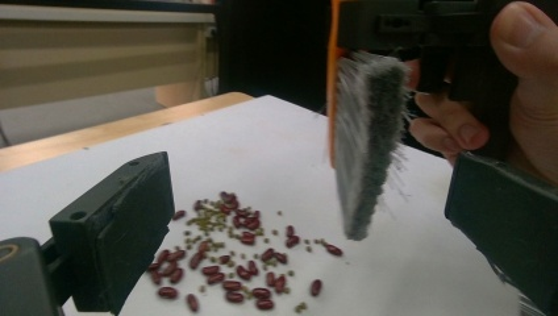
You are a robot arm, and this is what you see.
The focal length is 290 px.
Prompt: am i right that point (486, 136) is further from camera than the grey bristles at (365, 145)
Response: Yes

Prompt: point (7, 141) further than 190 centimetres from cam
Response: No

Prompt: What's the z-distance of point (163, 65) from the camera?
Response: 162.1 centimetres

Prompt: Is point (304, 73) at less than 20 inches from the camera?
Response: No

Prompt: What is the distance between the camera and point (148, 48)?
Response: 151.6 centimetres

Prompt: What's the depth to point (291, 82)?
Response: 116.4 centimetres

